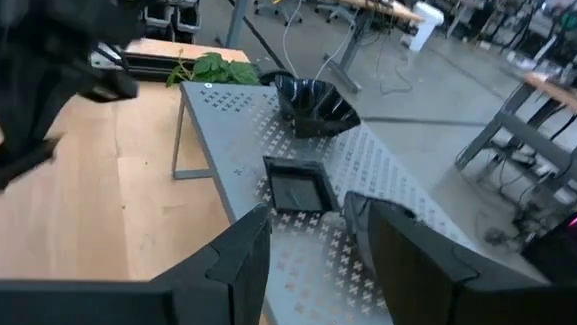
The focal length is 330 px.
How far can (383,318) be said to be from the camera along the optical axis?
231 millimetres

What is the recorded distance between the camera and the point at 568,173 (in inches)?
79.05

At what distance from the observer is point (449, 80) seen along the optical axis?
13.810 ft

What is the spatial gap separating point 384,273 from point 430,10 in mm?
4749

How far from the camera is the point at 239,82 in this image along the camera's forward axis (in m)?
0.480

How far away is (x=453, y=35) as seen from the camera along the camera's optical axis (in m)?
5.390

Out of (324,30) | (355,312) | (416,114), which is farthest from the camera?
(324,30)

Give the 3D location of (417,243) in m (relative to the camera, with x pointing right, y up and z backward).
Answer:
(0.030, -0.019, -0.075)

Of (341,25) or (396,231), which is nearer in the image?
(396,231)

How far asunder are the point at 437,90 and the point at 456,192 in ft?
6.141

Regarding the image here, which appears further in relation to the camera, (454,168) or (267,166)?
(454,168)

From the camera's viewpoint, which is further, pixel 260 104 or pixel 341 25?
pixel 341 25

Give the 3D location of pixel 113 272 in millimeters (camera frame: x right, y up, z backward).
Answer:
(-187, -117, -342)

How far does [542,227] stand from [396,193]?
8.250 ft

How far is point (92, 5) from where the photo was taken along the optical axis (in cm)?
24.0

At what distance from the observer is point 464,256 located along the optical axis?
0.222 ft

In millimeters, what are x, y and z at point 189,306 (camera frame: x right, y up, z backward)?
(-12, -18, -41)

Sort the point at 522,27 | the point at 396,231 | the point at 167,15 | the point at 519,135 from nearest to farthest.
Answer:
the point at 396,231
the point at 167,15
the point at 519,135
the point at 522,27

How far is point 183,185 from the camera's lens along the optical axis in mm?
461

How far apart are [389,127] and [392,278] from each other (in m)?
2.794

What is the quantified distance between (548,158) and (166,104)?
2.440m

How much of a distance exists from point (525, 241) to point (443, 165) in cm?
73.6

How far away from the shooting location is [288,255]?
24.6 centimetres
